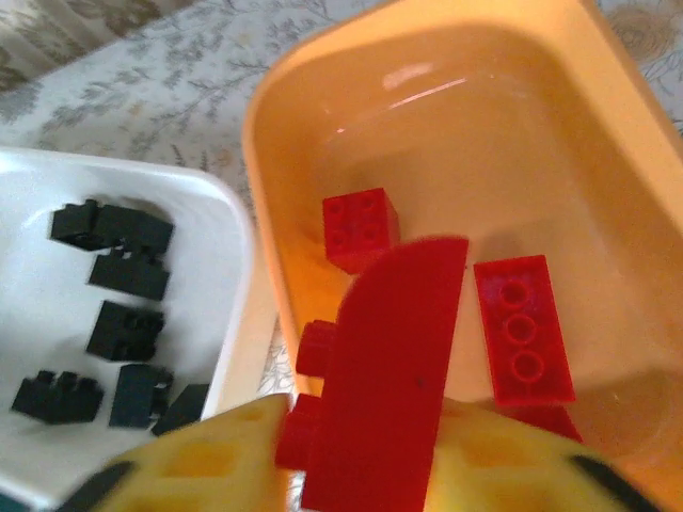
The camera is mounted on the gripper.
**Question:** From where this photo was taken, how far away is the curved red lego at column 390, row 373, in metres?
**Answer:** Maybe 0.062 metres.

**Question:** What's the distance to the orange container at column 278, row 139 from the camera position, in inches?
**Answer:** 8.5 inches.

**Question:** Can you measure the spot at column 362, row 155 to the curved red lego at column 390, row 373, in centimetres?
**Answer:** Close to 20.2 centimetres.

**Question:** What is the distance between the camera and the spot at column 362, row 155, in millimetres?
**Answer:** Somewhere near 249 millimetres.

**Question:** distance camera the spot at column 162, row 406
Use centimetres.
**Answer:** 22.8 centimetres from the camera.

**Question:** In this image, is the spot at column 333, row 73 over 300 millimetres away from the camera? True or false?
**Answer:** False

